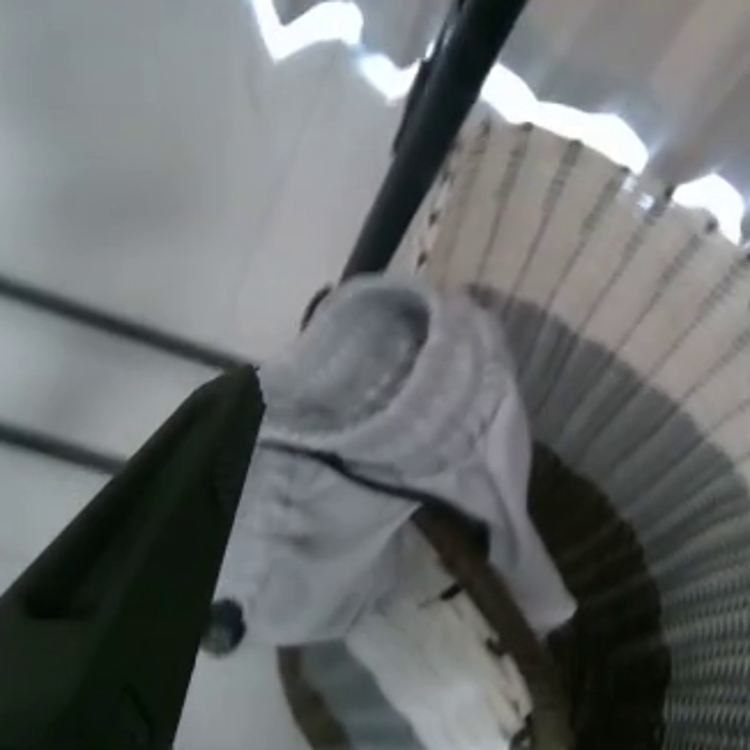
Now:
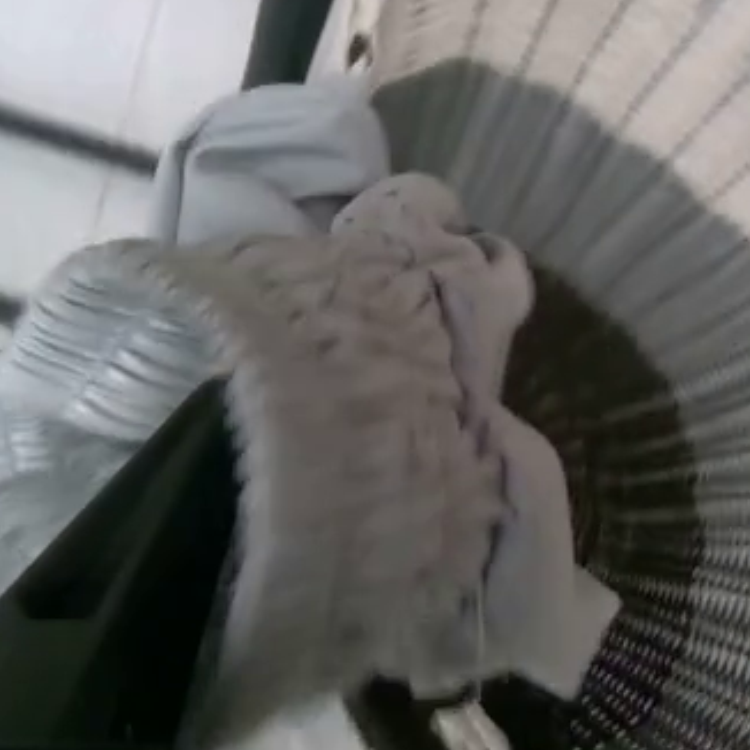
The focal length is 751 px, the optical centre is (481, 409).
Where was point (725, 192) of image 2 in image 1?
[656, 370]
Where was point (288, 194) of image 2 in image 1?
[388, 323]
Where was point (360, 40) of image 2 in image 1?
[424, 254]
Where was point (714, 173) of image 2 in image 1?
[647, 357]
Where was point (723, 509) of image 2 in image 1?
[685, 632]
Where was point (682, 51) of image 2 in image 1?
[616, 279]
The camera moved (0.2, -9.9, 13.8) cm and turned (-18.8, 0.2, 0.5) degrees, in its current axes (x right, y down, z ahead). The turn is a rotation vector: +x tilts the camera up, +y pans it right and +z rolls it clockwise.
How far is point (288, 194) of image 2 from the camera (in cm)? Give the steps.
Match in image 1: (388, 323)
Lens distortion: small
Without the rotation = (388, 323) rotated by (18.8, -0.2, -0.5) degrees = (374, 54)
Disparity in y = 54 − 194 = -140 px
Pixels from centre = 54 − 409 = -355 px
Depth = (focal length × move down − pixels from centre × move ahead) / disparity = (751 × (-9.9) − (-355) × 13.8) / (-140) = (-7434.9 − (-4899)) / (-140) = -2535.9 / (-140) = 18.1 cm
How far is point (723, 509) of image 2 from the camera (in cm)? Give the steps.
Match in image 1: (685, 632)
Lens distortion: small
Without the rotation = (685, 632) rotated by (18.8, -0.2, -0.5) degrees = (675, 378)
Disparity in y = 378 − 509 = -131 px
Pixels from centre = 378 − 409 = -31 px
Depth = (focal length × move down − pixels from centre × move ahead) / disparity = (751 × (-9.9) − (-31) × 13.8) / (-131) = (-7434.9 − (-427.8)) / (-131) = -7007.1 / (-131) = 53.5 cm
